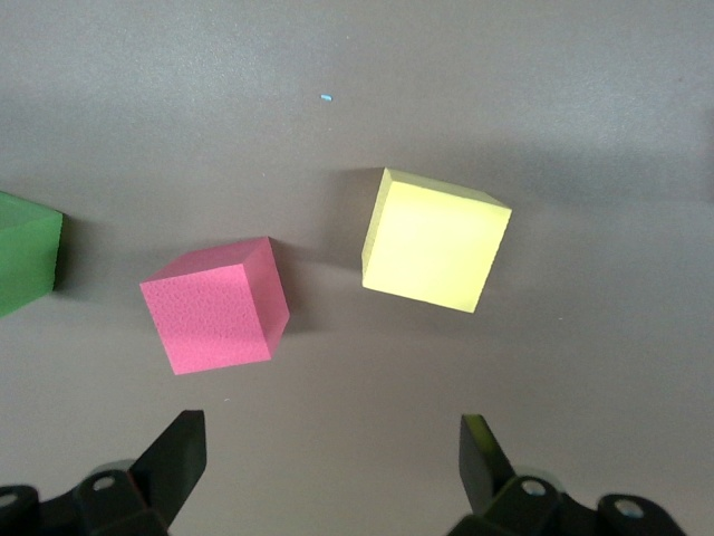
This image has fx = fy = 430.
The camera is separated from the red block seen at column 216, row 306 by 0.239m.
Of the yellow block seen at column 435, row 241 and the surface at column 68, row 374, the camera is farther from the surface at column 68, row 374.
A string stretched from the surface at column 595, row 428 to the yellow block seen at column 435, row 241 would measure 0.228m.
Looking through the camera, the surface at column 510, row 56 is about 0.249m away.
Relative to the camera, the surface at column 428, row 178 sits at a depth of 0.273m.
